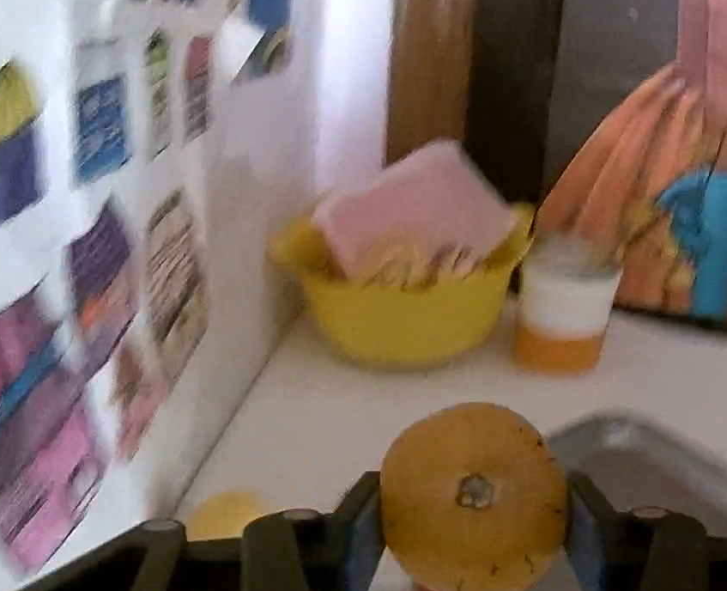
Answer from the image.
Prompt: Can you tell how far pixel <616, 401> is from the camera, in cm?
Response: 48.3 centimeters.

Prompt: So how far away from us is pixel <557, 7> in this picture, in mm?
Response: 711 millimeters.

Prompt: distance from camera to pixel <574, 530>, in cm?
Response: 11.9 centimeters.

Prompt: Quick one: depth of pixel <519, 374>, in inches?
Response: 20.5 inches.

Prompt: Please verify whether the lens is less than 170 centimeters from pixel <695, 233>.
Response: Yep.

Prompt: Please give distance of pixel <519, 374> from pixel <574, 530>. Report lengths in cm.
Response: 41.3 centimeters.

